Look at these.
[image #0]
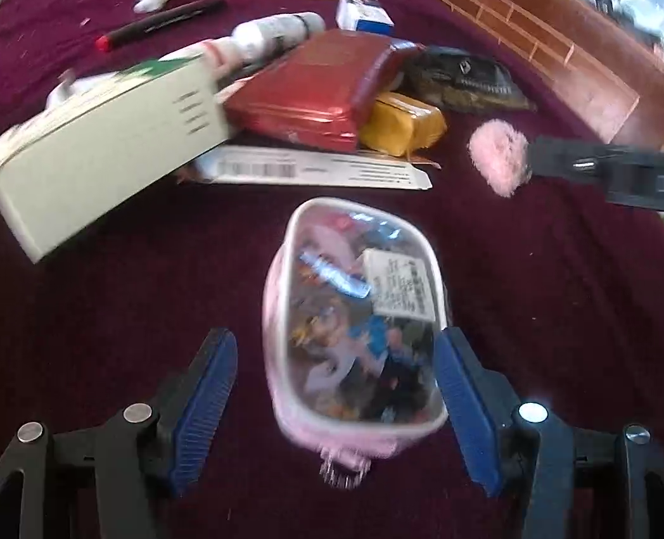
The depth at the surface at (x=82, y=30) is 26.3 centimetres.
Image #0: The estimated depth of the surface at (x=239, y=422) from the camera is 14.0 centimetres.
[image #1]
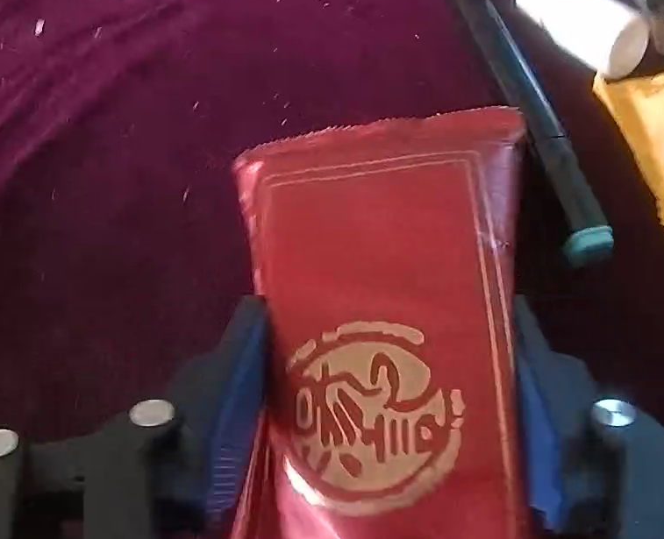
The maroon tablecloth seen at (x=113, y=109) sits 21.1 centimetres from the camera.
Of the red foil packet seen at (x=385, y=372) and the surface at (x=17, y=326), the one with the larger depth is the surface at (x=17, y=326).
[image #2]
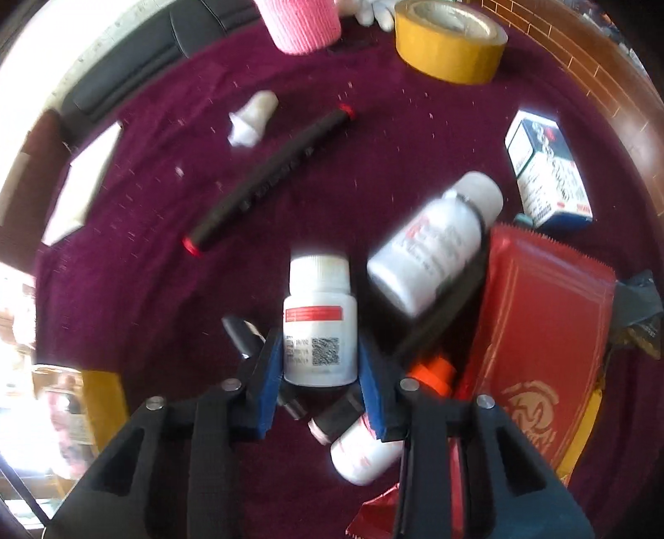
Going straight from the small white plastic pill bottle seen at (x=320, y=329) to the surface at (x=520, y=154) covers 17.0 centimetres.
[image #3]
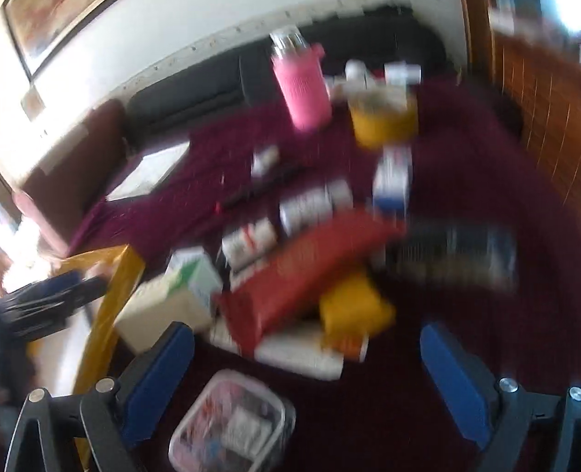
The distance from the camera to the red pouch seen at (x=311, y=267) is 22.1 centimetres.
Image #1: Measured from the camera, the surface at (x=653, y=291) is 13.2 centimetres away.
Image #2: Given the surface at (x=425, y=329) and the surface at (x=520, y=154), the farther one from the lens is the surface at (x=520, y=154).
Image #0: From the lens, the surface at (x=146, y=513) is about 4.9 centimetres away.
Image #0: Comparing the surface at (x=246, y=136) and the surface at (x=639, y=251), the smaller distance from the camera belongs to the surface at (x=246, y=136).
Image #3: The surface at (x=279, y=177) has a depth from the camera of 39.6 centimetres.
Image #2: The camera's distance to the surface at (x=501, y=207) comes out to 11.1 centimetres.
